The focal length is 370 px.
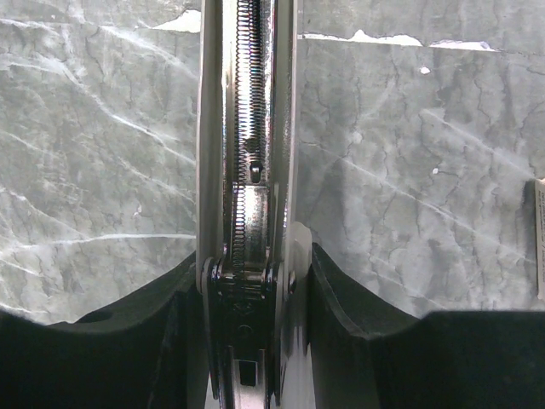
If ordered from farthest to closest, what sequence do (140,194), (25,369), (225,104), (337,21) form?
(140,194)
(337,21)
(225,104)
(25,369)

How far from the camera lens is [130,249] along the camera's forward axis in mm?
160

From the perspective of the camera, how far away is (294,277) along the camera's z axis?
4.21 inches

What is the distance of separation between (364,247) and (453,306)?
0.160ft

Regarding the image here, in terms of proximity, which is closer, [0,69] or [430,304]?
[0,69]

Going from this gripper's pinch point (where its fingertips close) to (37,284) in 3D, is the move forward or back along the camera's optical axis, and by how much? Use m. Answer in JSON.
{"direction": "forward", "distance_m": 0.021}

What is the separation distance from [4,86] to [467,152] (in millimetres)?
174

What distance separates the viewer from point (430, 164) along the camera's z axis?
13.6 cm

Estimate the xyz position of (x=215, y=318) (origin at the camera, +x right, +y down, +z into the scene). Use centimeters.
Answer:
(-1.5, 3.0, 9.8)

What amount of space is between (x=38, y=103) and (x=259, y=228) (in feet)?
0.349

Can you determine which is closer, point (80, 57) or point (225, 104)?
point (225, 104)

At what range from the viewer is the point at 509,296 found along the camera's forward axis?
15.4 cm

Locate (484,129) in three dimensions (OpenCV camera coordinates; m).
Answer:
(0.076, -0.027, 0.130)

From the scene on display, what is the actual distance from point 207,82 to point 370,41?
2.46 inches

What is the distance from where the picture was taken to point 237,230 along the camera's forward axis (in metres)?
0.095

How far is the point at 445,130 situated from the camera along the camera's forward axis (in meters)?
0.131

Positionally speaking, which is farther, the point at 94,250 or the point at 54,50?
the point at 94,250

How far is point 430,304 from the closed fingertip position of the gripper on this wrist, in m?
0.077

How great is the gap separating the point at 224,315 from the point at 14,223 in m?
0.119

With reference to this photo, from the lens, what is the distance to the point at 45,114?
0.141 m

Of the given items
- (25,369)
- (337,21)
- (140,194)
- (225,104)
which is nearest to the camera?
(25,369)

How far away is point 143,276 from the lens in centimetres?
16.4

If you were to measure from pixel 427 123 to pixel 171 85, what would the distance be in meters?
0.093

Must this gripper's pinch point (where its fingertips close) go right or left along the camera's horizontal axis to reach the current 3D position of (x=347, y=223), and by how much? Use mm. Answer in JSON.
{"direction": "right", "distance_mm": 34}

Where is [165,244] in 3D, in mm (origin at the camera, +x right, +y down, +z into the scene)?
(-45, 17, 158)

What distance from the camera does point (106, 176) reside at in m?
0.148

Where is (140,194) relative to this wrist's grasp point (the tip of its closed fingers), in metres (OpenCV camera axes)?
(-0.050, -0.022, 0.001)
